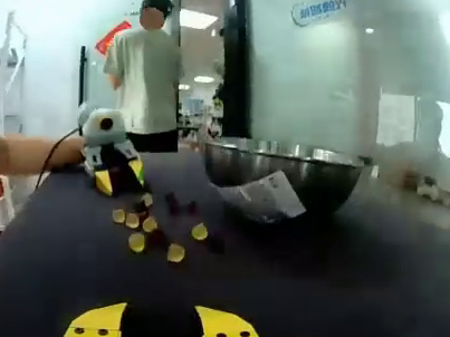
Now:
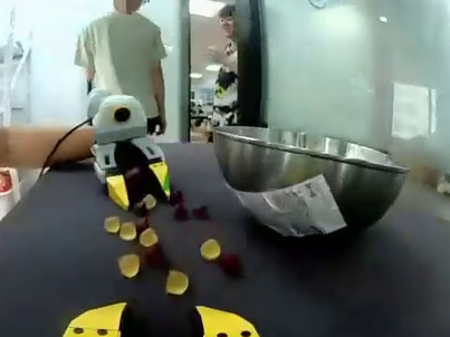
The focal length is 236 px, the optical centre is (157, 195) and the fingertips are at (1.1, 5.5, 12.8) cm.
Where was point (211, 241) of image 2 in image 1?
[200, 226]
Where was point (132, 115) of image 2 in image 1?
[114, 124]
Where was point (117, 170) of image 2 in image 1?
[103, 166]
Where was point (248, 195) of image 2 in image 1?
[226, 190]
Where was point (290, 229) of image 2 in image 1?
[262, 216]
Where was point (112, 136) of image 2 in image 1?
[98, 141]
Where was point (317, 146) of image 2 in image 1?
[288, 151]
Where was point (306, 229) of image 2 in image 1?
[274, 215]
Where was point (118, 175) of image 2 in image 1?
[104, 170]
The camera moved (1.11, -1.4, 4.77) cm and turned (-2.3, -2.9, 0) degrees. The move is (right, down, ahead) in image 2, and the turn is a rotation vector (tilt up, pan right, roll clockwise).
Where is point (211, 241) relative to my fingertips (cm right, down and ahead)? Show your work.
Match in image 1: (200, 226)
Lens distortion: small
Corrected for the turn = (200, 226) rotated by (2.3, 2.9, 0) degrees = (212, 217)
Disparity in y = 217 - 241 = -24 px
Pixels from centre = 217 - 195 = 22 px
Depth = (focal length · move down - pixels from centre · move ahead) / disparity = (236 · (-1.4) - 22 · 4.77) / (-24) = (-330.4 - 104.94) / (-24) = -435.34 / (-24) = 18.1 cm
Right of the camera ≈ 4.2 cm
Down from the camera ≈ 3.7 cm
From the fingertips = (right, down, depth) - fingertips = (4.2, 3.7, 18.1) - (1.1, 5.5, 12.8) = (3.1, -1.8, 5.3) cm
Is that point where the fingertips would close? no
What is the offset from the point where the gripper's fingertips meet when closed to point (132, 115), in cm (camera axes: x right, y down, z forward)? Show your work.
Match in image 1: (114, 124)
Lens distortion: small
Corrected for the turn = (114, 124) rotated by (2.3, 2.9, 0) degrees = (126, 114)
Disparity in x = 126 - 132 = -6 px, too small to triangulate
Depth ≈ 32.3 cm
Right of the camera ≈ -3.7 cm
Down from the camera ≈ -11.4 cm
From the fingertips = (right, down, depth) - fingertips = (-3.7, -11.4, 32.3) - (1.1, 5.5, 12.8) = (-4.8, -16.9, 19.5) cm
Is that point where the fingertips would close? no
